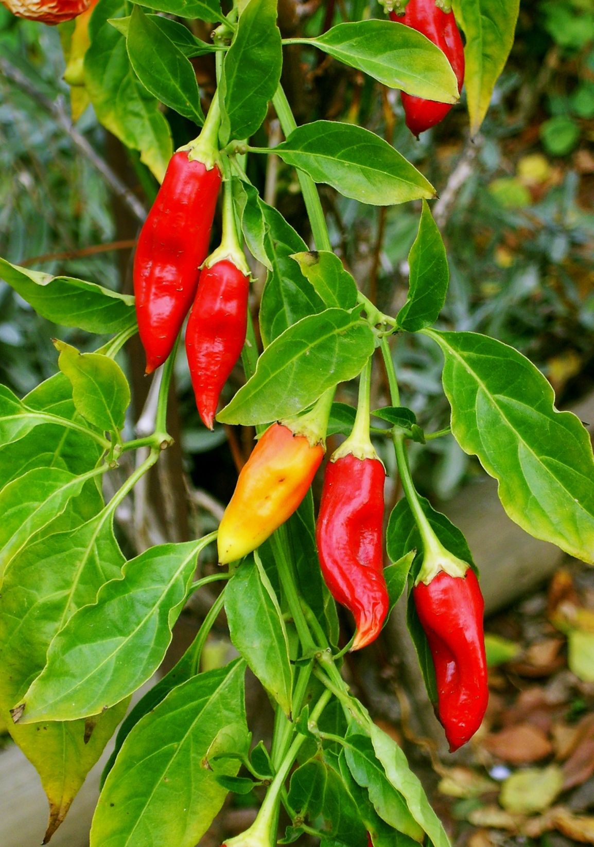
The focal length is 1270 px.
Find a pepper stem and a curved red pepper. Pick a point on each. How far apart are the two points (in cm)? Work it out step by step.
Pepper stem: pixel (410, 492), depth ≈ 45.4 cm
Curved red pepper: pixel (172, 253), depth ≈ 44.7 cm
Gap across the image ≈ 11.9 cm
Depth gap = 45.4 - 44.7 = 0.7 cm
Distance = sqrt(gap across the image^2 + depth gap^2) = sqrt(11.9^2 + 0.7^2) = 11.9 cm
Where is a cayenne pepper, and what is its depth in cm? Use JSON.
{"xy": [354, 525], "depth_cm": 44.2}
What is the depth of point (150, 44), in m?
0.430
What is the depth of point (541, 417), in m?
0.430
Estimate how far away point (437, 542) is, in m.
0.455
